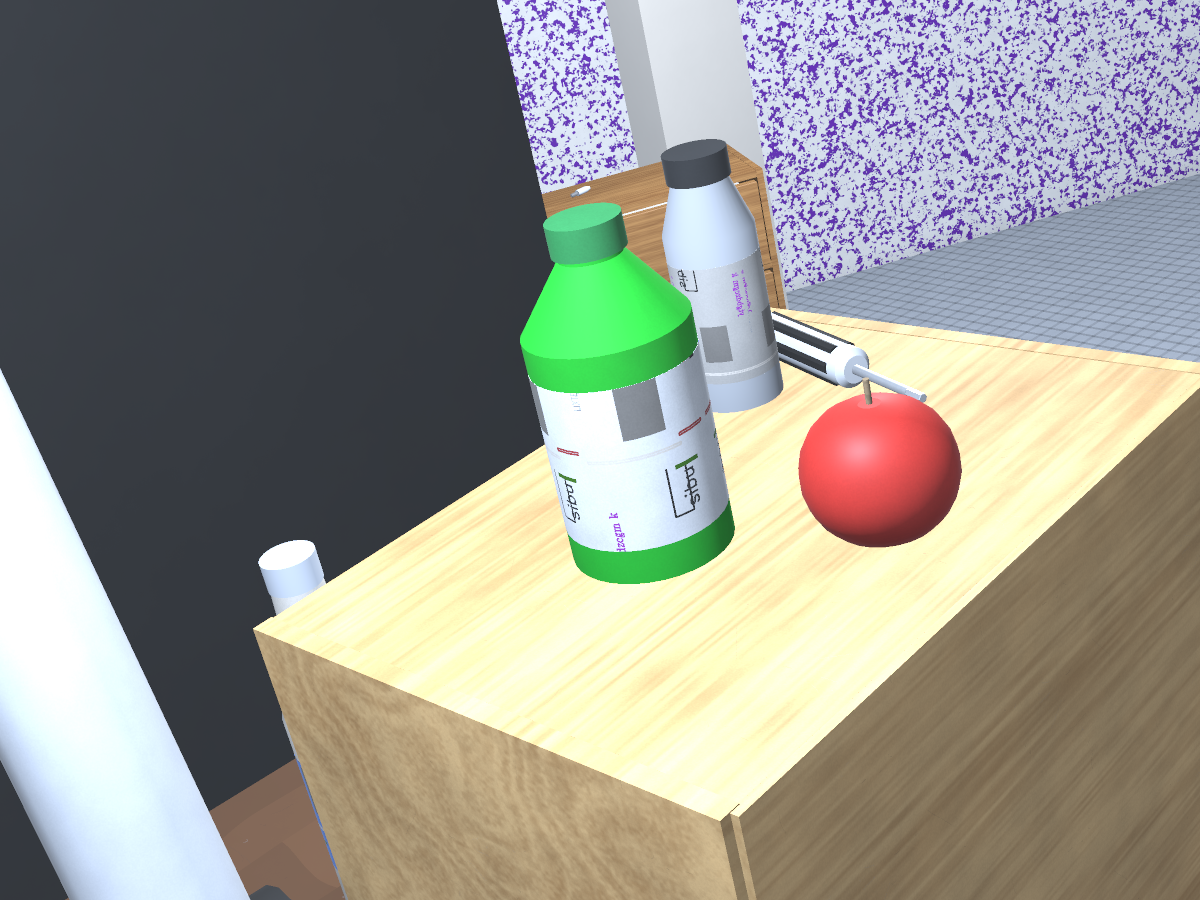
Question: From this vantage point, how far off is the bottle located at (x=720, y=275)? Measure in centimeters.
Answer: 73.7 centimeters

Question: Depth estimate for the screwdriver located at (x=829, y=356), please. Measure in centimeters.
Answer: 75.9 centimeters

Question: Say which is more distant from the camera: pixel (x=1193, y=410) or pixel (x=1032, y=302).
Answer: pixel (x=1032, y=302)

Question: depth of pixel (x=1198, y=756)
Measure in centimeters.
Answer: 75.6 centimeters

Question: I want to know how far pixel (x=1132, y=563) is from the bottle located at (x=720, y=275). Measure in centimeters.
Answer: 21.7 centimeters

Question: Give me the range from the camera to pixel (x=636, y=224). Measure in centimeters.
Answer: 218.5 centimeters

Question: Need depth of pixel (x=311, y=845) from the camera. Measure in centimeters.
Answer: 100.8 centimeters

